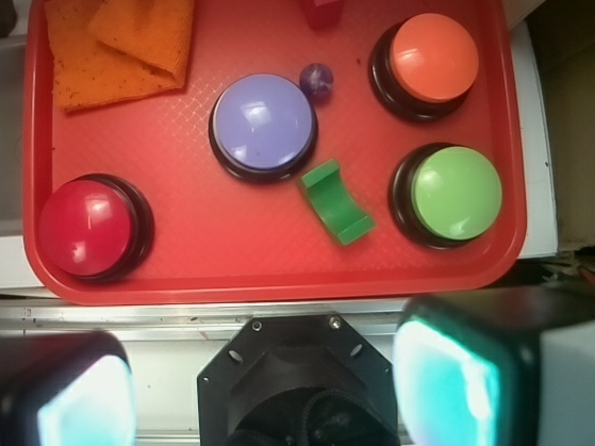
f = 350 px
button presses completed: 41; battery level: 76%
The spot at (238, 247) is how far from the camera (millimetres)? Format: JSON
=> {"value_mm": 283}
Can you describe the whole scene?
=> A red tray holds four round buttons with black bases, along with a folded orange cloth, a green curved block, a small purple ball and a red object at the far edge. Below the tray are dark gripper parts, with bright bluish-green glowing surfaces on both sides. The tray rests on a light surface with metal rails.
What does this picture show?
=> It shows a red tray seen from above, holding several colourful round push buttons, an orange cloth and a few small objects, with the gripper in view below.
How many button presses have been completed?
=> 41 button presses have been completed.
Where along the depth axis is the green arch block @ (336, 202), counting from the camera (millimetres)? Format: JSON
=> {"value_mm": 284}
